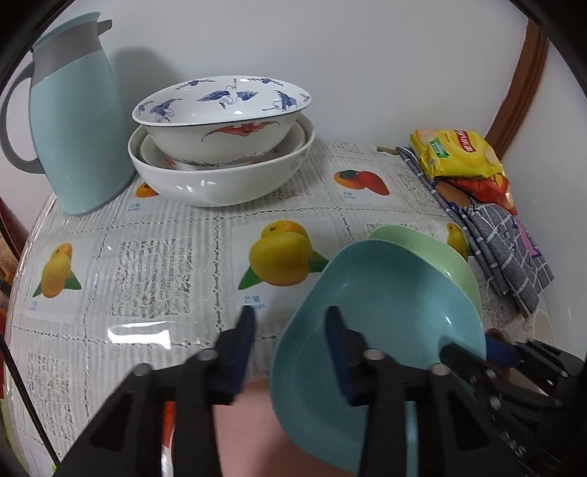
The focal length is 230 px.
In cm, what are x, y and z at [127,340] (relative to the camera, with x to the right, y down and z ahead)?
(-12.4, 6.5, 13.0)

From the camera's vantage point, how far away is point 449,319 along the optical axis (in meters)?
0.131

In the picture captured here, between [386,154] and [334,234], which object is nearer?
[334,234]

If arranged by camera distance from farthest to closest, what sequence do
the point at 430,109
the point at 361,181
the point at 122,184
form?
the point at 430,109
the point at 361,181
the point at 122,184

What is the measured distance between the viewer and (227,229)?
0.201 m

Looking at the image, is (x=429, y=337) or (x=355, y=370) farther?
(x=429, y=337)

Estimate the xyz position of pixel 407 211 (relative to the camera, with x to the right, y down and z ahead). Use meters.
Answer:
(0.152, -0.056, 0.260)

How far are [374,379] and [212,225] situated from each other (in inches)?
7.23

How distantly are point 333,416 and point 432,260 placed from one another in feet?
0.609

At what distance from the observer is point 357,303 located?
5.34 inches

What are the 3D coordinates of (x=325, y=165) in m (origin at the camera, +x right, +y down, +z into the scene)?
(0.049, -0.123, 0.290)

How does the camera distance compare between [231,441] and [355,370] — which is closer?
[355,370]

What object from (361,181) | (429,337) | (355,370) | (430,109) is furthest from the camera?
(430,109)

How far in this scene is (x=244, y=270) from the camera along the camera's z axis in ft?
0.586

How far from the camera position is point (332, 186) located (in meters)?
0.262

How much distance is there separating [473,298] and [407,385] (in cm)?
17.7

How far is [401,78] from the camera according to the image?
0.267m

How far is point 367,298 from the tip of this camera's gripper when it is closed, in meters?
0.051

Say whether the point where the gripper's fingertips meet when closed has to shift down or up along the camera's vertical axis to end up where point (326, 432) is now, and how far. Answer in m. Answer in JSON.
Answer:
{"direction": "down", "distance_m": 0.054}

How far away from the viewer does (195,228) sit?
0.647 ft

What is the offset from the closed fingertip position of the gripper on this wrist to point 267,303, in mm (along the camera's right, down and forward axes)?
(-16, 2, 36)

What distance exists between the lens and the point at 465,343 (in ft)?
0.391

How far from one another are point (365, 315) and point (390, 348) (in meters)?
0.028

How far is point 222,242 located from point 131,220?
108 mm

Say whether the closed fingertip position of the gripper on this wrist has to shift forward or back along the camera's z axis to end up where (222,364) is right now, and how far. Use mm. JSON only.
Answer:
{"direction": "back", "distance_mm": 55}

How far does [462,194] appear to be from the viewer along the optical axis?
327 mm

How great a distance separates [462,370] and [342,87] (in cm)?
38.8
